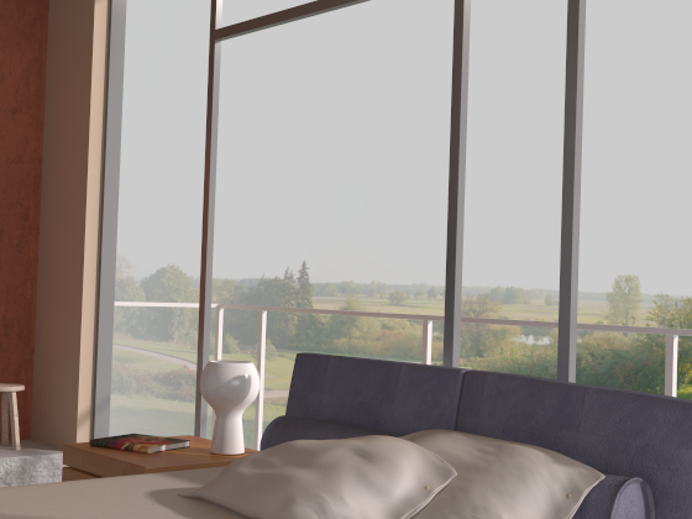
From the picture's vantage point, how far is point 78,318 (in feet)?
19.6

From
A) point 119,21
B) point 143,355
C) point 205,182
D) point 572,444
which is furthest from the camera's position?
point 143,355

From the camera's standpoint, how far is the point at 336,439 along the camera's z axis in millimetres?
3405

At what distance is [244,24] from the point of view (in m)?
5.12

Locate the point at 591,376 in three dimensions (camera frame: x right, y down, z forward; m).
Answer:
(5.15, 2.45, 22.83)

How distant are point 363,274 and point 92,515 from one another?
2000 centimetres

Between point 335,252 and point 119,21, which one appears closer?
point 119,21

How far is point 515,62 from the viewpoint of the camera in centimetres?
2303

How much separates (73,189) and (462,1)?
2.92 metres

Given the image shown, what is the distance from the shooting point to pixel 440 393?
336 centimetres

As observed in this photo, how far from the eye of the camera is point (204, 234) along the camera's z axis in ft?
17.4

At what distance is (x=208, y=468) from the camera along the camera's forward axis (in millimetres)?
3723

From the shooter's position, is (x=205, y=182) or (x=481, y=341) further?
(x=481, y=341)

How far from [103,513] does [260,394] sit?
3207 mm

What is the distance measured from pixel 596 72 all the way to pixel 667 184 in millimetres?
2819

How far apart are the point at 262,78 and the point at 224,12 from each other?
1.59 meters

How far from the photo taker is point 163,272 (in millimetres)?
22892

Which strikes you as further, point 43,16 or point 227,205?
point 227,205

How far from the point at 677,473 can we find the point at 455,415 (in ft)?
2.59

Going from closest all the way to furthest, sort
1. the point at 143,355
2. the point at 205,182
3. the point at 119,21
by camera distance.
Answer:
the point at 205,182 → the point at 119,21 → the point at 143,355

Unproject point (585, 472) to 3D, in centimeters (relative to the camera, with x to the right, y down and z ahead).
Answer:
(59, 53, 271)

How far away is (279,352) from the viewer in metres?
22.8

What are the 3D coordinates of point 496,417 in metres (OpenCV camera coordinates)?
(0.44, 0.46, 3.16)
